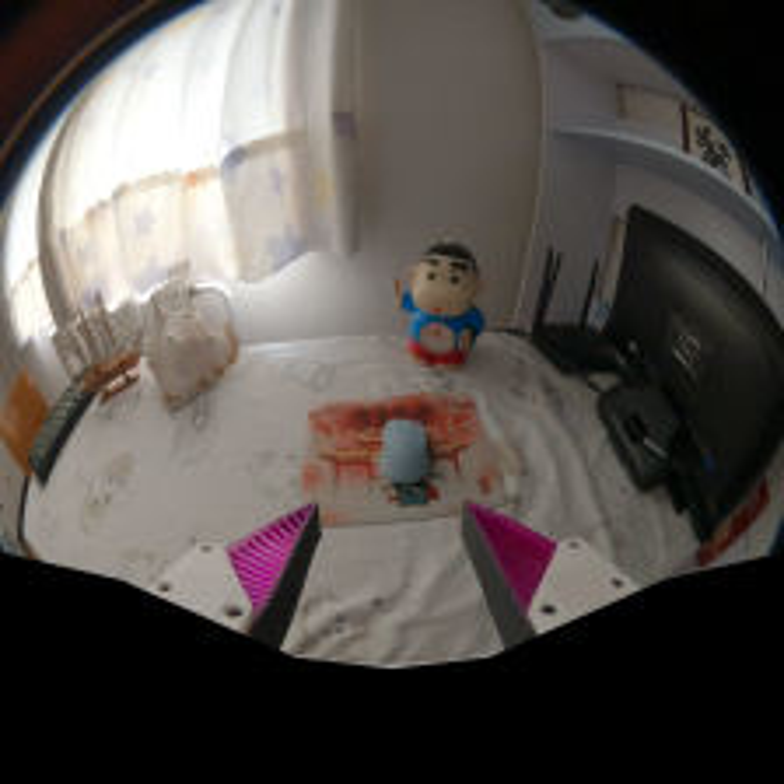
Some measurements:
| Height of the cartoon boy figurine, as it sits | 20.7cm |
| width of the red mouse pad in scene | 25.7cm |
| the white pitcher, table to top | 13.8cm |
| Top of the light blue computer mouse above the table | 4.0cm |
